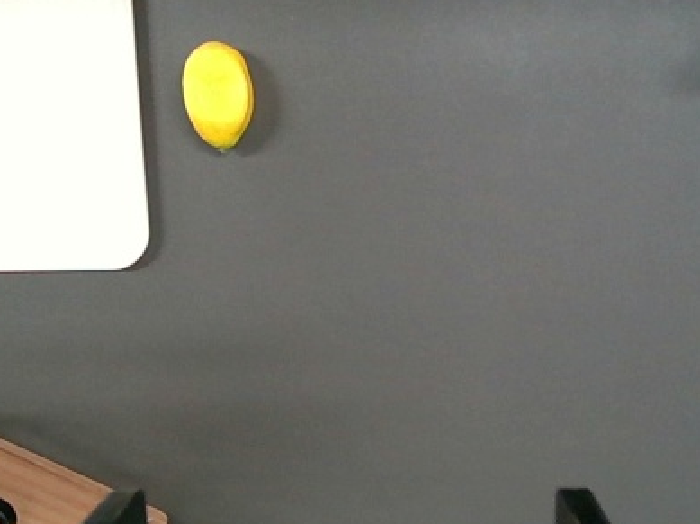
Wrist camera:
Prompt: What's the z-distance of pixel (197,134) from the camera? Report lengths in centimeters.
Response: 61.3cm

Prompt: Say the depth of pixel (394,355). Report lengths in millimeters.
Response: 638mm

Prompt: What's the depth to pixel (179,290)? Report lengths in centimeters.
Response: 63.6cm

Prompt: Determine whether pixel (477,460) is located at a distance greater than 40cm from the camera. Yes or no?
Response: yes

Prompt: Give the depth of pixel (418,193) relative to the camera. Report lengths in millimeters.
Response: 610mm

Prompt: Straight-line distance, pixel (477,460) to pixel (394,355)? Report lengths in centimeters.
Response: 13.1cm

